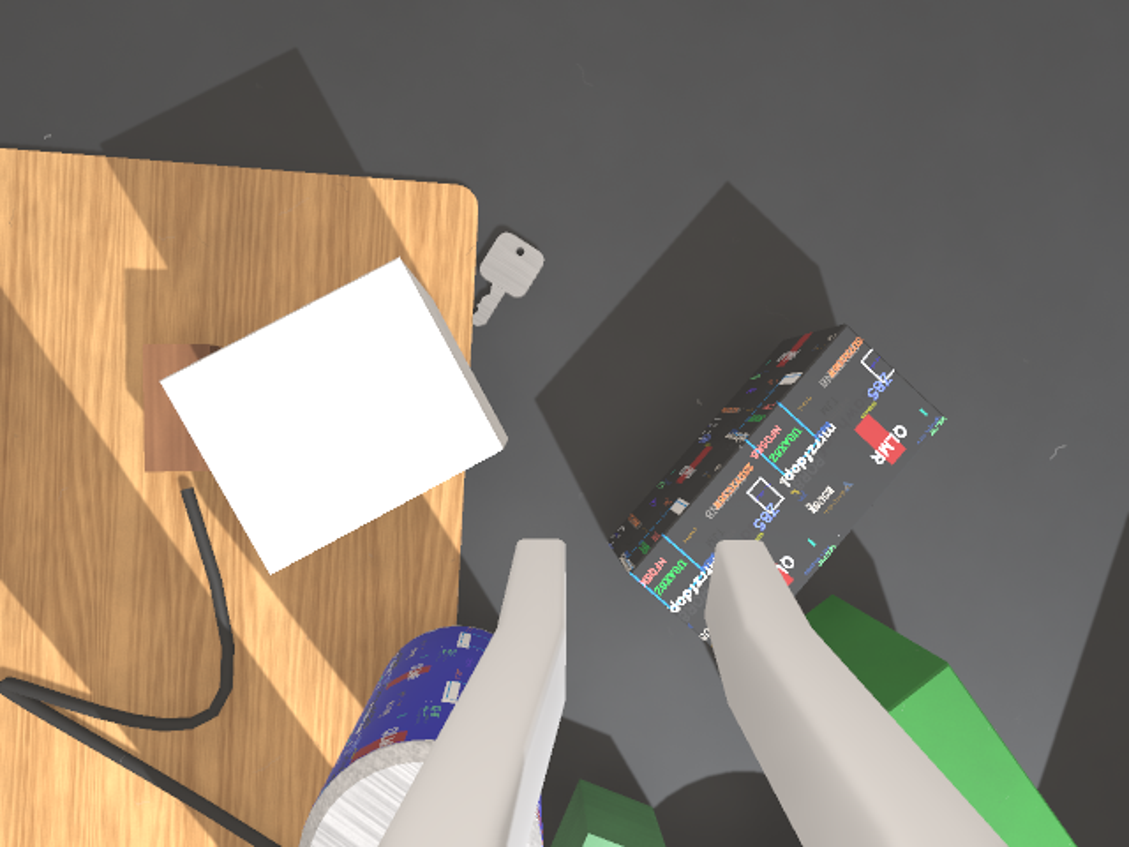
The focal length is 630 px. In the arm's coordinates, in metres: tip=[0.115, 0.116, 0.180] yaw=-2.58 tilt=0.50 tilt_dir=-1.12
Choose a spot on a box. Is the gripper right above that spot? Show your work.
Box: at (778, 470)
Spot straight below the gripper: (568, 479)
Gap right in the picture ≈ 0.077 m
Gap up in the picture ≈ 0.010 m
Picture right, in the arm's axes = (cos(yaw), sin(yaw)) = (cos(-2.58), sin(-2.58)) = (-0.846, -0.533)
Picture up, in the arm's axes = (-sin(yaw), cos(yaw)) = (0.533, -0.846)
Move = gap right × picture right + gap up × picture up = 0.077 × (-0.846, -0.533) + 0.010 × (0.533, -0.846) = (-0.060, -0.050) m
Goal = tip + move = (0.115, 0.116) + (-0.060, -0.050) = (0.055, 0.066) m
Length of the move = √((-0.060)² + (-0.050)²) = 0.078 m
Lined up (within 0.02 m)? 0.078 ≥ 0.02, so no
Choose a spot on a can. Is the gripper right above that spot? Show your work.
Can: at (397, 740)
Spot straight below the gripper: (568, 479)
Gap right in the picture ≈ -0.061 m
Gap up in the picture ≈ -0.068 m
Picture right, in the arm's axes = (cos(yaw), sin(yaw)) = (cos(-2.58), sin(-2.58)) = (-0.846, -0.533)
Picture up, in the arm's axes = (-sin(yaw), cos(yaw)) = (0.533, -0.846)
Move = gap right × picture right + gap up × picture up = -0.061 × (-0.846, -0.533) + (-0.068) × (0.533, -0.846) = (0.015, 0.090) m
Goal = tip + move = (0.115, 0.116) + (0.015, 0.090) = (0.130, 0.206) m
Length of the move = √(0.015² + 0.090²) = 0.091 m
Lined up (within 0.02 m)? 0.091 ≥ 0.02, so no
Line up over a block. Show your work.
Block: at (159, 412)
Spot straight below the gripper: (568, 479)
Gap right in the picture ≈ -0.170 m
Gap up in the picture ≈ 0.032 m
Picture right, in the arm's axes = (cos(yaw), sin(yaw)) = (cos(-2.58), sin(-2.58)) = (-0.846, -0.533)
Picture up, in the arm's axes = (-sin(yaw), cos(yaw)) = (0.533, -0.846)
Move = gap right × picture right + gap up × picture up = -0.170 × (-0.846, -0.533) + 0.032 × (0.533, -0.846) = (0.161, 0.064) m
Goal = tip + move = (0.115, 0.116) + (0.161, 0.064) = (0.276, 0.180) m
Length of the move = √(0.161² + 0.064²) = 0.173 m
Lined up to begin with (within 0.02 m)? 0.173 ≥ 0.02, so no
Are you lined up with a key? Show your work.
Key: at (507, 272)
Spot straight below the gripper: (568, 479)
Gap right in the picture ≈ -0.030 m
Gap up in the picture ≈ 0.098 m
Picture right, in the arm's axes = (cos(yaw), sin(yaw)) = (cos(-2.58), sin(-2.58)) = (-0.846, -0.533)
Picture up, in the arm's axes = (-sin(yaw), cos(yaw)) = (0.533, -0.846)
Move = gap right × picture right + gap up × picture up = -0.030 × (-0.846, -0.533) + 0.098 × (0.533, -0.846) = (0.078, -0.067) m
Goal = tip + move = (0.115, 0.116) + (0.078, -0.067) = (0.193, 0.049) m
Length of the move = √(0.078² + (-0.067)²) = 0.103 m
Lined up (within 0.02 m)? 0.103 ≥ 0.02, so no
